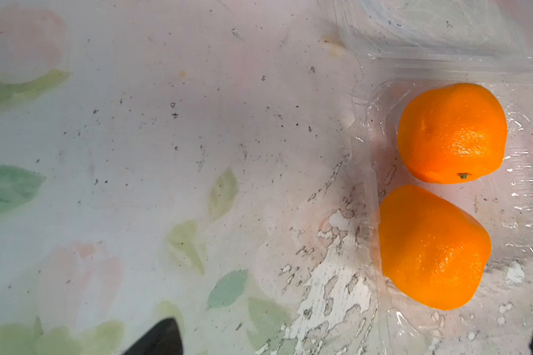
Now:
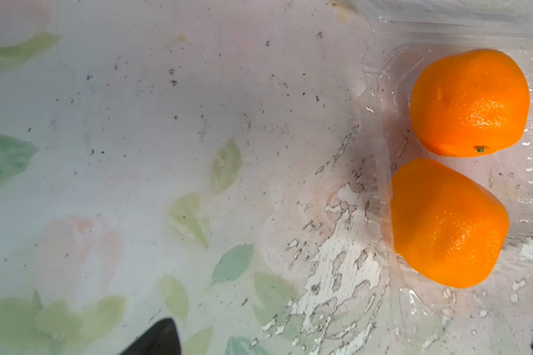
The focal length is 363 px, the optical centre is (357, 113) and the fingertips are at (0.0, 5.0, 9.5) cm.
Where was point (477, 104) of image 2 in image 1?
[458, 134]
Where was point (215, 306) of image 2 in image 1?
[210, 330]
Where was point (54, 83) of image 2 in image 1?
[63, 117]
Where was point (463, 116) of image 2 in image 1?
[445, 145]
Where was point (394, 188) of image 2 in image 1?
[381, 214]
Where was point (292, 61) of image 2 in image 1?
[286, 94]
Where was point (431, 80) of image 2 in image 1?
[416, 111]
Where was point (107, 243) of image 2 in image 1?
[108, 269]
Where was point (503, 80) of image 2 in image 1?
[481, 111]
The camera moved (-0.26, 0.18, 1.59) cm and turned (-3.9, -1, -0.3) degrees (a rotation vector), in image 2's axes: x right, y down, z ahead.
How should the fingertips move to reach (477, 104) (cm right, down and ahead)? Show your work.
Same point in image 1: (458, 134)
Lens distortion: small, but non-square pixels can throw off triangulation
Depth ≈ 21.9 cm
Right of the camera = (x − centre x) × depth / focal length = (477 − 357) × 21.9 / 363 = 7.2 cm
Down from the camera = (y − centre y) × depth / focal length = (104 − 113) × 21.9 / 363 = -0.5 cm
From the fingertips = (right, down, depth) − fingertips = (7.2, -0.5, 21.9) − (0.0, 5.0, 9.5) = (7.2, -5.5, 12.4) cm
Between the fingers? no
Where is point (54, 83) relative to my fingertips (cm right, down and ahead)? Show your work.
Same point in image 1: (63, 117)
Lens distortion: small
Corrected for the turn = (63, 117) rotated by (3.9, 1, 0.3) degrees = (73, 91)
Parallax in x = 73 − 54 = 19 px
Pixels from centre = 73 − 357 = -284 px
Depth = (focal length × move right − pixels from centre × move ahead) / parallax = (363 × (-0.26) − (-284) × 1.59) / 19 = (-94.38 − (-451.56)) / 19 = 357.18 / 19 = 18.8 cm
Right of the camera = (x − centre x) × depth / focal length = (54 − 357) × 18.8 / 363 = -15.7 cm
Down from the camera = (y − centre y) × depth / focal length = (83 − 113) × 18.8 / 363 = -1.6 cm
From the fingertips = (right, down, depth) − fingertips = (-15.7, -1.6, 18.8) − (0.0, 5.0, 9.5) = (-15.7, -6.6, 9.3) cm
Between the fingers? no
